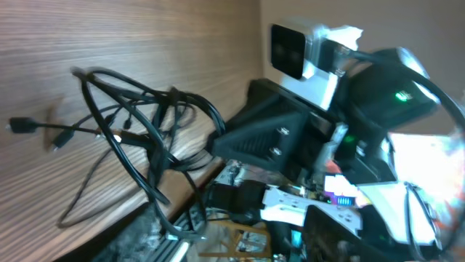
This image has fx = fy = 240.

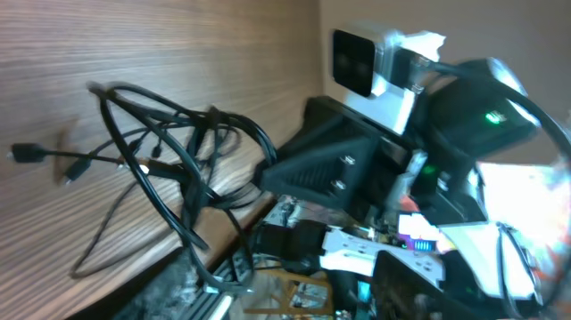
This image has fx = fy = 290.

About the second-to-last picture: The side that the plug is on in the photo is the left.
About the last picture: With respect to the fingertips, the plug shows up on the left side of the frame.
